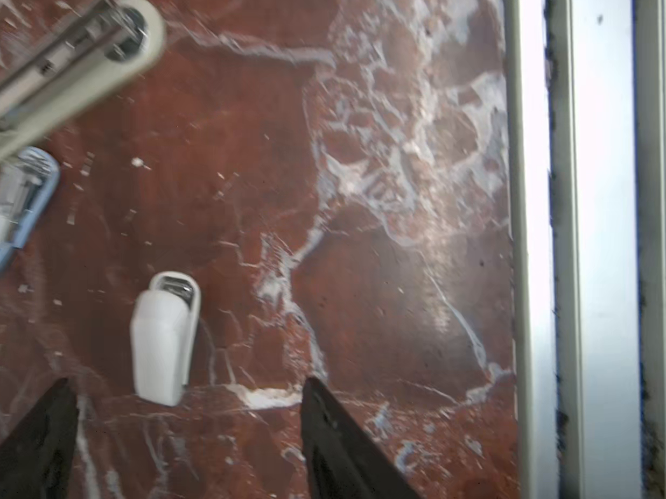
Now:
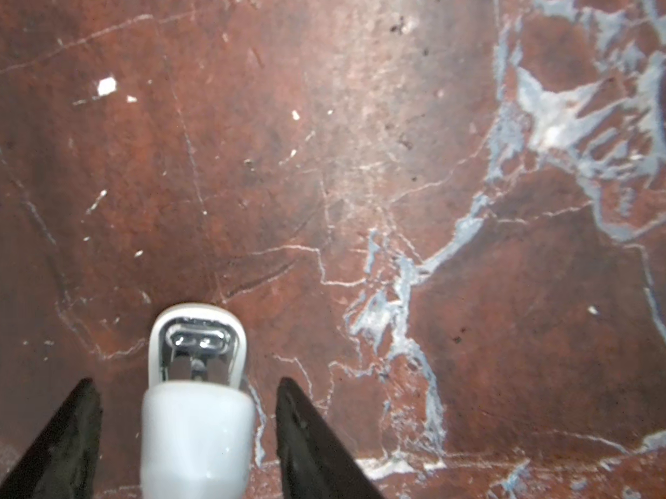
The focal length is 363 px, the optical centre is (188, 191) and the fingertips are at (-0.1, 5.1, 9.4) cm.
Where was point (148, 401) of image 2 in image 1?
[140, 299]
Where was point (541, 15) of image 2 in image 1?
[331, 129]
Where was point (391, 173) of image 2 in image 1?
[269, 204]
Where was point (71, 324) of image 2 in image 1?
[114, 281]
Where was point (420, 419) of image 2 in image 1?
[308, 361]
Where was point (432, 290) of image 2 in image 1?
[301, 272]
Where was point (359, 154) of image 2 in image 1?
[252, 194]
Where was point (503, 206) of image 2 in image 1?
[332, 224]
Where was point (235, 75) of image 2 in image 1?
[192, 158]
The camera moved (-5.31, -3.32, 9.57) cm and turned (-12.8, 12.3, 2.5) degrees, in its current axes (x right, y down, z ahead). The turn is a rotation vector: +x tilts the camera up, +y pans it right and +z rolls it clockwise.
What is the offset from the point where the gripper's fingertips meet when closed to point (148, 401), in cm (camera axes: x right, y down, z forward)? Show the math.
In image 1: (140, 299)
Lens distortion: small
With the camera's turn undone = (140, 299) rotated by (12.8, -12.3, -2.5) degrees = (64, 222)
Shift in y = 222 - 401 = -179 px
Pixels from centre = 222 - 191 = 31 px
Depth = (focal length · move down - pixels from centre · move ahead) / shift = (363 · (-3.32) - 31 · 9.57) / (-179) = (-1205.16 - 296.67) / (-179) = -1501.83 / (-179) = 8.4 cm
Right of the camera ≈ -0.9 cm
Down from the camera ≈ 4.6 cm
Offset = (right, down, depth) - fingertips = (-0.9, 4.6, 8.4) - (-0.1, 5.1, 9.4) = (-0.8, -0.5, -1.0) cm
Between the fingers? yes
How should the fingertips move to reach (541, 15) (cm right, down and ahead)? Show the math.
In image 1: (331, 129)
Lens distortion: small
With the camera's turn undone = (331, 129) rotated by (12.8, -12.3, -2.5) degrees = (248, 42)
Shift in x = 248 - 541 = -293 px
Pixels from centre = 248 - 188 = 60 px
Depth = (focal length · move right - pixels from centre · move ahead) / shift = (363 · (-5.31) - 60 · 9.57) / (-293) = (-1927.53 - 574.2) / (-293) = -2501.73 / (-293) = 8.5 cm
Right of the camera ≈ 8.3 cm
Down from the camera ≈ -3.9 cm
Offset = (right, down, depth) - fingertips = (8.3, -3.9, 8.5) - (-0.1, 5.1, 9.4) = (8.4, -9.0, -0.9) cm
Between the fingers? no
